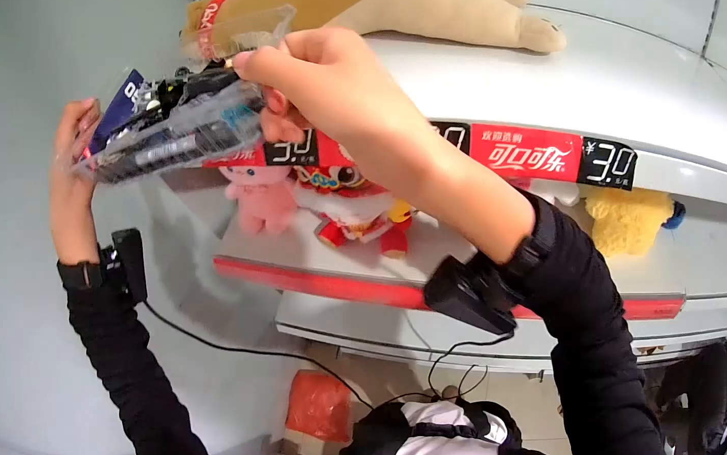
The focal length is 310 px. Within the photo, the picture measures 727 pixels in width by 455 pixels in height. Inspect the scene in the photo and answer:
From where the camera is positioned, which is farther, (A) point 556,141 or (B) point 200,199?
(B) point 200,199

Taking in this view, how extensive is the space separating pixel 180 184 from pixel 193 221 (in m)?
0.09

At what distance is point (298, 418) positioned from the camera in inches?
47.47

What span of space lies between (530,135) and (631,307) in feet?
1.31

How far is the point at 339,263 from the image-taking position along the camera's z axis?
0.51 meters

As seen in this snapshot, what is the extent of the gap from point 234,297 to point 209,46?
0.78 metres

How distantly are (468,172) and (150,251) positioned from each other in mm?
773

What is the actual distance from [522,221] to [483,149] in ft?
0.19

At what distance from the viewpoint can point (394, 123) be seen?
0.425 feet

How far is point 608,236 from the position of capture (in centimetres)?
37.2

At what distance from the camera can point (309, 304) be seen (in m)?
0.78

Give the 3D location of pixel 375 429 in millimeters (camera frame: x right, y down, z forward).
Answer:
(19, 383, 507)

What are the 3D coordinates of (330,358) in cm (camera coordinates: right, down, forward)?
(-14.6, 57.3, 128.3)

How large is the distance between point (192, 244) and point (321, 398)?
92.9 cm

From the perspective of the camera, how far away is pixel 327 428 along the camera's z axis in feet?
3.78

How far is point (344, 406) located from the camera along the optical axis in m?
1.23

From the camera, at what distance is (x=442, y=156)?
13.9 centimetres

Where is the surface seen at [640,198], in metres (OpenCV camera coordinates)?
(0.390, -0.040, 0.312)

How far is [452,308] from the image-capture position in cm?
19.0
